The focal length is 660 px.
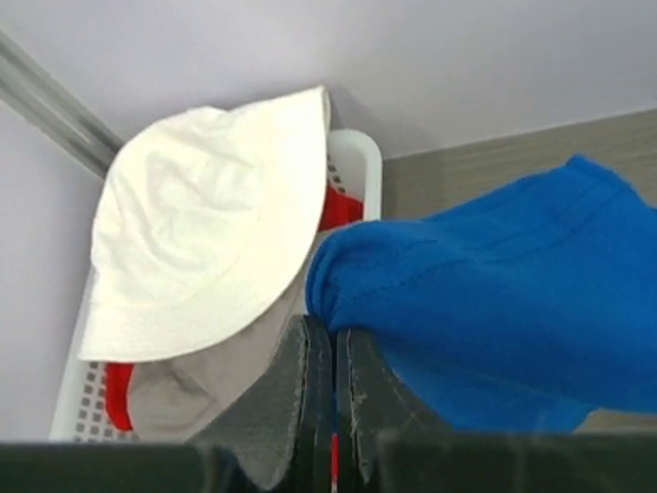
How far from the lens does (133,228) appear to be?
0.567m

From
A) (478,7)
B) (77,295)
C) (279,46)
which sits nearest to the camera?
(478,7)

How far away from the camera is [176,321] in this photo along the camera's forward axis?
0.530 meters

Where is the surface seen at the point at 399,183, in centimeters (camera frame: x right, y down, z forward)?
(6.9, -6.0, 63.5)

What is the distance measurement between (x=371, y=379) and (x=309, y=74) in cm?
47.5

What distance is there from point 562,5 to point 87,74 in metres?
0.384

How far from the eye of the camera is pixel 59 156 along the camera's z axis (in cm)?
59.6

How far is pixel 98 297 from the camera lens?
0.553 meters

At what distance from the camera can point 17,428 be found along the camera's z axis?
20.45 inches

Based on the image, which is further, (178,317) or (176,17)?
(178,317)

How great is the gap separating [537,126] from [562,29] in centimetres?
12.0

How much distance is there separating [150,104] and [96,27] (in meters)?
0.096

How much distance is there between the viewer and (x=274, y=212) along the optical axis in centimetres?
54.1

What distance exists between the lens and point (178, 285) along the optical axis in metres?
0.544

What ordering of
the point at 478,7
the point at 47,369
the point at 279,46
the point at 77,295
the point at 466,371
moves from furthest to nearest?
the point at 77,295
the point at 47,369
the point at 279,46
the point at 478,7
the point at 466,371

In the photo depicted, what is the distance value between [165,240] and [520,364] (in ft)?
1.446

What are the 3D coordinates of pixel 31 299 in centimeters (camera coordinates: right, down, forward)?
(-24.6, 4.4, 54.9)

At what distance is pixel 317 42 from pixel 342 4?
0.144ft

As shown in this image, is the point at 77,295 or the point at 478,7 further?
the point at 77,295

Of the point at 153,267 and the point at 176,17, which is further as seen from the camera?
the point at 153,267

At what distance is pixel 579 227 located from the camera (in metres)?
0.203

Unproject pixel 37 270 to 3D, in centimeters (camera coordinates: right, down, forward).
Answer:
(-24.5, 2.1, 55.8)

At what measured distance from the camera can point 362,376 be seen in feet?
0.342
